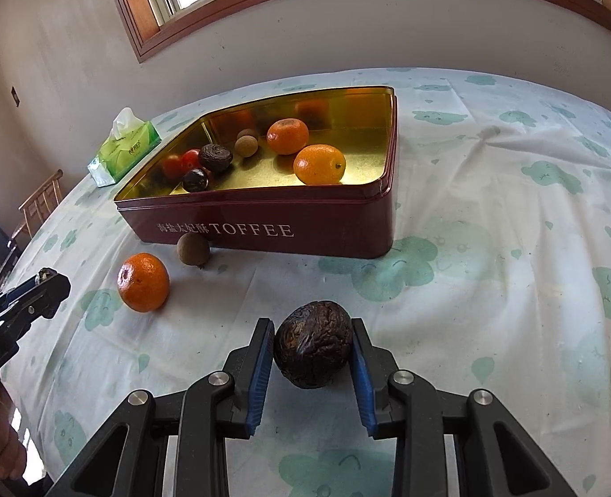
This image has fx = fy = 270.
Relative to the camera, the surface at column 479, row 214 sits at a depth of 15.8 cm.
Straight-line distance, the surface at column 282, row 159 to the surface at column 479, row 214: 18.7 cm.
The depth of the surface at column 370, row 224 is 13.9 cm.
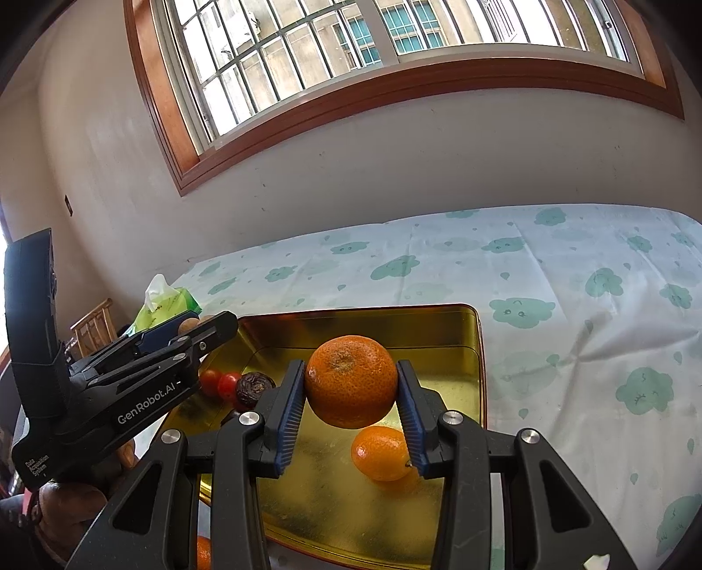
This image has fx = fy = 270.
Relative to the camera, the surface at column 200, row 279 sits at a depth of 59.2 cm.
Straight-line distance, the surface at column 555, row 145 to the surface at column 200, row 279: 85.7 cm.
The depth of the surface at column 123, row 296 is 163.8 cm.
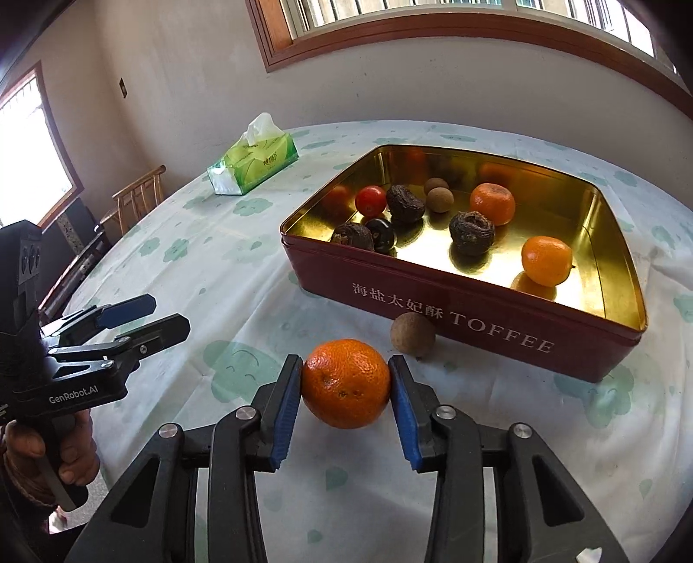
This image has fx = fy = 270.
Relative to the camera, the surface at column 134, row 325 sits at a depth of 21.6 cm.
Straight-line distance, the surface at column 354, row 227 to the surface at column 182, row 364: 16.8 cm.
The depth of the surface at column 261, row 419 is 7.4 cm.
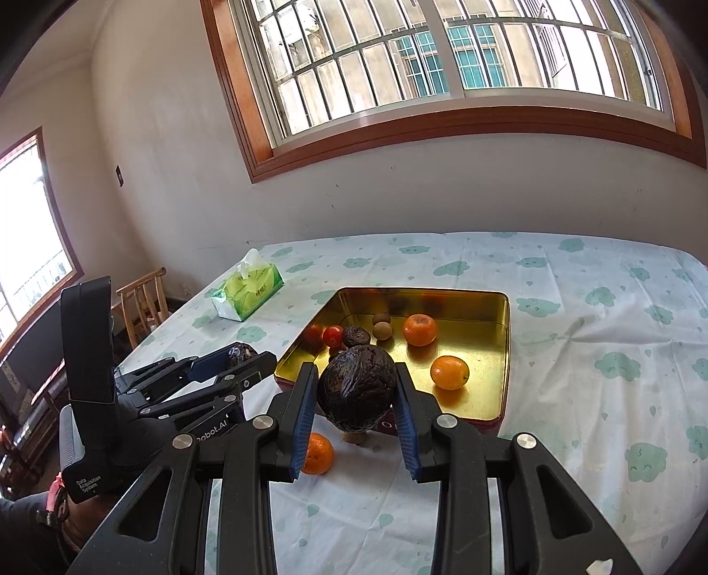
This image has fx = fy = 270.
Relative to the camera, the surface at column 479, row 125 sits at a depth of 49.0 cm.
Straight-line distance, the surface at column 358, row 362 to the surface at column 513, row 114: 66.2 cm.
The depth of the surface at column 354, row 140 is 66.6 cm.
